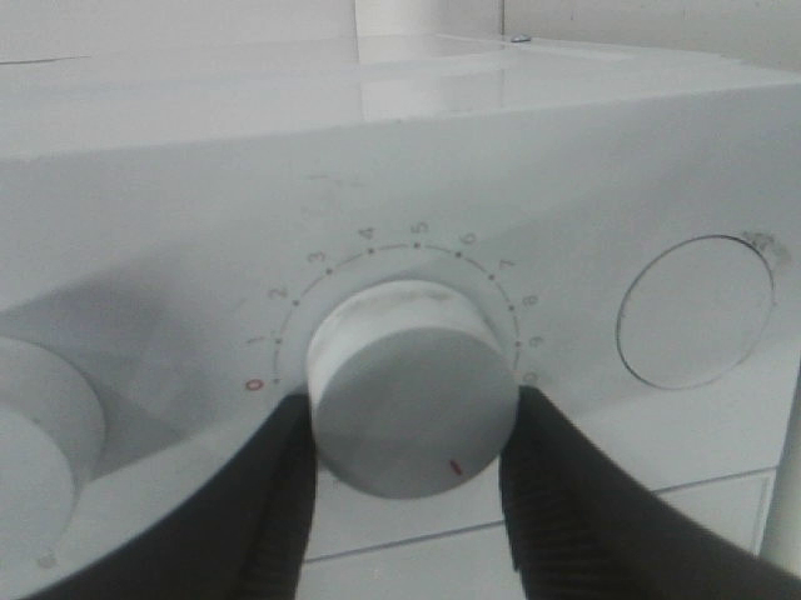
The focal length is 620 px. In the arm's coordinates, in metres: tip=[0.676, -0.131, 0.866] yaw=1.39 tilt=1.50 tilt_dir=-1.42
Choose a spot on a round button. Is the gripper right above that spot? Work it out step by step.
Round button: pixel (413, 390)
Where the gripper would land: (402, 439)
Offset right in the image ≈ 0.004 m
Offset up in the image ≈ 0.019 m
Image right, in the arm's axes = (cos(yaw), sin(yaw)) = (cos(1.39), sin(1.39)) = (0.180, 0.984)
Image up, in the arm's axes = (-sin(yaw), cos(yaw)) = (-0.984, 0.180)
Move = offset right · image right + offset up · image up = 0.004 · (0.180, 0.984) + 0.019 · (-0.984, 0.180) = (-0.018, 0.007) m
Target = tip + move = (0.676, -0.131) + (-0.018, 0.007) = (0.658, -0.124) m
Length of the move = √((-0.018)² + 0.007²) = 0.019 m
Lined up (within 0.02 m)? 0.019 < 0.02, so yes
